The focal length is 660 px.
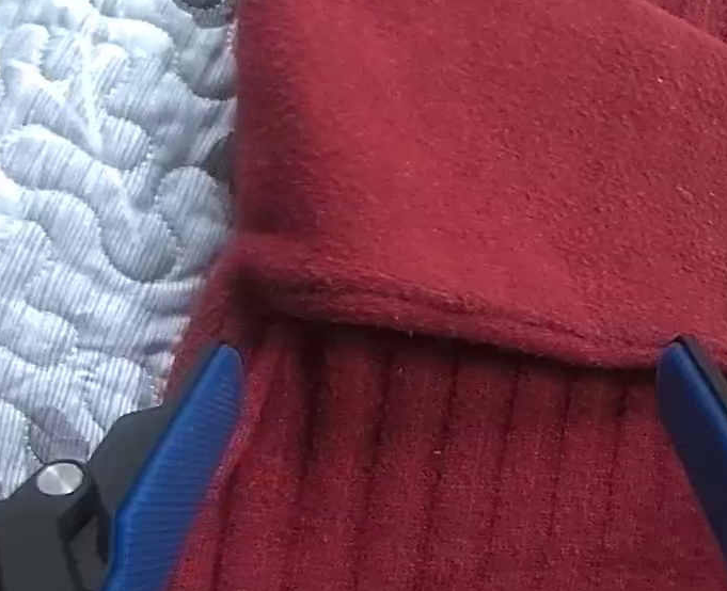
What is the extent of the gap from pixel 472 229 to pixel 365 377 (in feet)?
0.197

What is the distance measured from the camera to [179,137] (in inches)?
7.98

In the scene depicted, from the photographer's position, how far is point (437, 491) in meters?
0.206

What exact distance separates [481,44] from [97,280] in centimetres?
15.5

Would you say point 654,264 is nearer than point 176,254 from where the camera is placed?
No

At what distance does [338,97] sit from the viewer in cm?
20.8

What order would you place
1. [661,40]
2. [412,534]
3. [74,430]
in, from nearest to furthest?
[74,430] < [412,534] < [661,40]

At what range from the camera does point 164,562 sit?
0.286 ft

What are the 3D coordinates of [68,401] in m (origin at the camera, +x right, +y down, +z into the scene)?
(-0.086, 0.034, 0.177)

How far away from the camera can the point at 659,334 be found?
0.226 metres

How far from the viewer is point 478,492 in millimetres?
210

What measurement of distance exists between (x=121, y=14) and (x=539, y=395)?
0.639 ft

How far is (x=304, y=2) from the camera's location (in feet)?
0.682

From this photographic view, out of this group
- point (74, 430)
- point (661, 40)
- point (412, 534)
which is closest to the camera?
point (74, 430)

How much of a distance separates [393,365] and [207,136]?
0.095 metres

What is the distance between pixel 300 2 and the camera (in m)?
0.207

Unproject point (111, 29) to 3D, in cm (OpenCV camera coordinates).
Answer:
(-8.8, -8.5, 19.7)

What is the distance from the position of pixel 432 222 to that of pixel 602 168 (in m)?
0.070

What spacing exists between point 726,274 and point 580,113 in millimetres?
88

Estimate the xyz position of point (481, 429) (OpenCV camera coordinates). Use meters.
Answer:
(0.038, 0.045, 0.213)

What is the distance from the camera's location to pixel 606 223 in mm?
225

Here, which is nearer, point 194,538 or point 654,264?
point 194,538

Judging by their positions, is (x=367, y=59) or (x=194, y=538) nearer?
(x=194, y=538)
